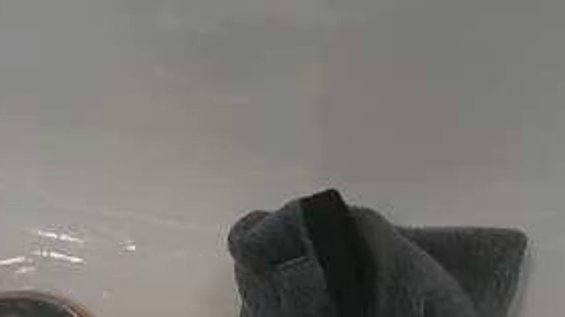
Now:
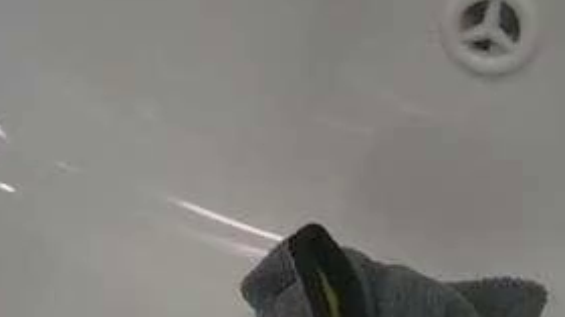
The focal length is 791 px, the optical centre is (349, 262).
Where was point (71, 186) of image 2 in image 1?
out of view
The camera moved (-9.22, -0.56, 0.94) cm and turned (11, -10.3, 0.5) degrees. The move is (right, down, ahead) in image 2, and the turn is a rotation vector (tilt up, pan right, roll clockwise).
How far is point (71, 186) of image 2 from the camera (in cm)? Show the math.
In image 1: out of view, so can't triangulate
Estimated depth: about 29.9 cm
